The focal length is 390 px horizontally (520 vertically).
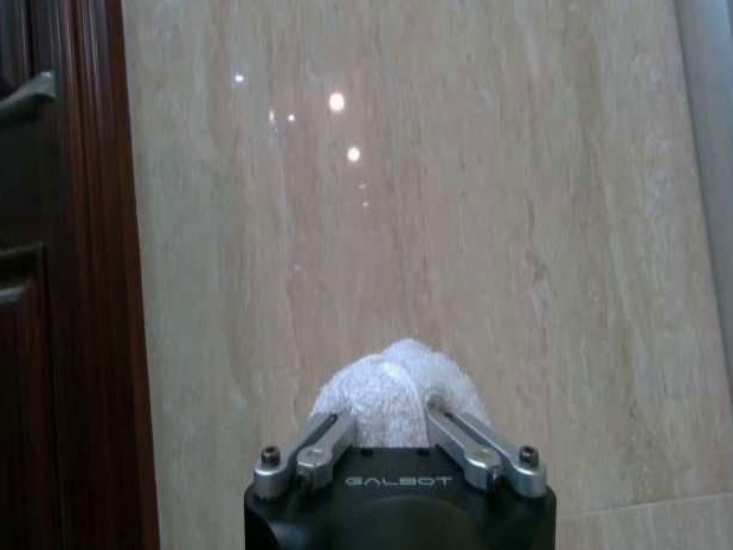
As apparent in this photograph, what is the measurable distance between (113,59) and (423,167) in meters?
0.287

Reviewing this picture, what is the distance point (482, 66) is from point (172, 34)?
286 millimetres

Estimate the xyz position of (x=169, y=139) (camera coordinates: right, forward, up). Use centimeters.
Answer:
(-18.1, 35.4, 9.4)

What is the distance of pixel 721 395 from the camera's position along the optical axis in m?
0.308

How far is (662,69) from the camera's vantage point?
326mm

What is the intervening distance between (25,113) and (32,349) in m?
0.204

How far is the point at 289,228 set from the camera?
0.343 meters

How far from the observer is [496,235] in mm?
330

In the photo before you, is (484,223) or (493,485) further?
(484,223)

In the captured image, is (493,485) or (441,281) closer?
(493,485)

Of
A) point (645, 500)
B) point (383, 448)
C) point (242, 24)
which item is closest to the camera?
point (383, 448)

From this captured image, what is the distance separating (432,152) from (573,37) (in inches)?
5.61

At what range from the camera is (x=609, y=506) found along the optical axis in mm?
312

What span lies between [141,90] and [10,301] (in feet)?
0.939

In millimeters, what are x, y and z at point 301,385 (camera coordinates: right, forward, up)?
(-57, 335, -72)

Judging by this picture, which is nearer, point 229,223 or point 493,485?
point 493,485

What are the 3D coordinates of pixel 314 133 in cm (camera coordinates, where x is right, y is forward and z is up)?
(-4.7, 34.6, 9.5)

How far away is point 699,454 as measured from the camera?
1.012 ft

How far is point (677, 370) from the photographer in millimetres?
313

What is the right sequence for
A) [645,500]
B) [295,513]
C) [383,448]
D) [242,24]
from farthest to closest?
1. [242,24]
2. [645,500]
3. [383,448]
4. [295,513]

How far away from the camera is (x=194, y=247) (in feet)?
1.141

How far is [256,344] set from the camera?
0.340 metres

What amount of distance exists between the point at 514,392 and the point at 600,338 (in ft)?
0.259
